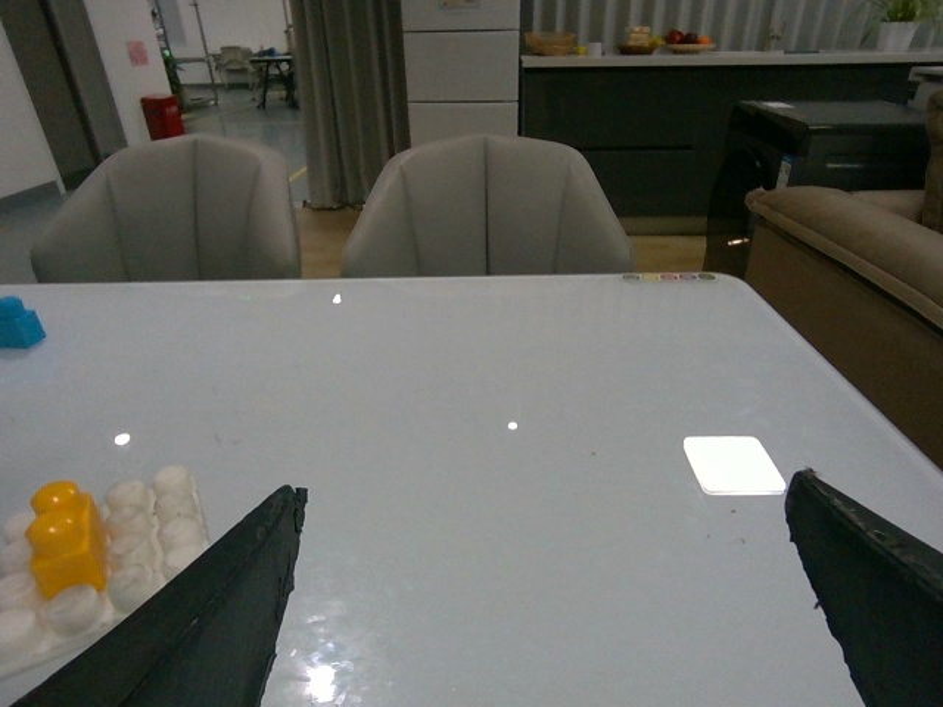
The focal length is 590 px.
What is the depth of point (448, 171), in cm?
94.4
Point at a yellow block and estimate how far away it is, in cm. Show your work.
Position in the image: (64, 535)
Edge pixels: (58, 482), (72, 586)
Span in pixels = sqrt((72 - 58)^2 + (586 - 482)^2) = 105 px
Physical span: about 7.0 cm
Distance from the camera = focal length * physical span / span in pixels = 590 * 7.0 / 105 = 39.3 cm
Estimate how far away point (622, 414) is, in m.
0.583
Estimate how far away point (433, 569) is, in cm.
41.6
